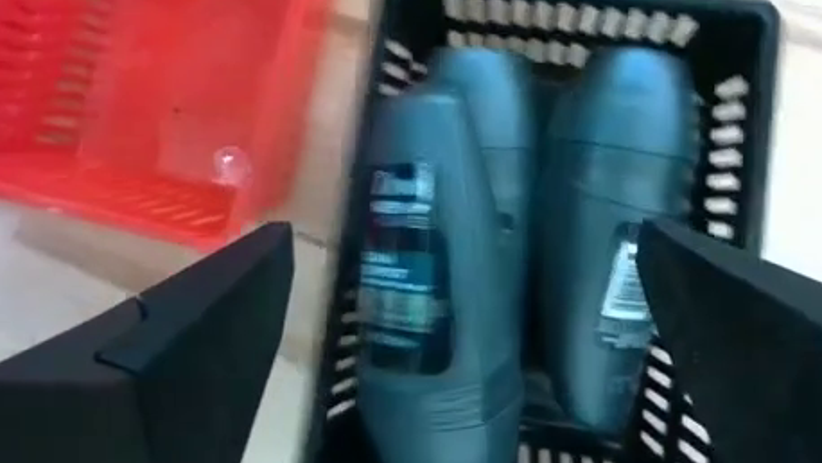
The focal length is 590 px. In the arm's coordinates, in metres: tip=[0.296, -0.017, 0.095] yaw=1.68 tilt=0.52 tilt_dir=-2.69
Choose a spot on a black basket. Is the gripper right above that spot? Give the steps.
Black basket: at (571, 33)
Spot straight below the gripper: (493, 247)
Error right in the picture ≈ 0.022 m
Error up in the picture ≈ 0.065 m
Picture right, in the arm's axes = (cos(yaw), sin(yaw)) = (cos(1.68), sin(1.68)) = (-0.109, 0.994)
Picture up, in the arm's axes = (-sin(yaw), cos(yaw)) = (-0.994, -0.109)
Move = error right × picture right + error up × picture up = 0.022 × (-0.109, 0.994) + 0.065 × (-0.994, -0.109) = (-0.067, 0.015) m
New position = tip + move = (0.296, -0.017) + (-0.067, 0.015) = (0.229, -0.002) m
Length of the move = √((-0.067)² + 0.015²) = 0.069 m
Lined up (within 0.02 m)? 0.069 ≥ 0.02, so no
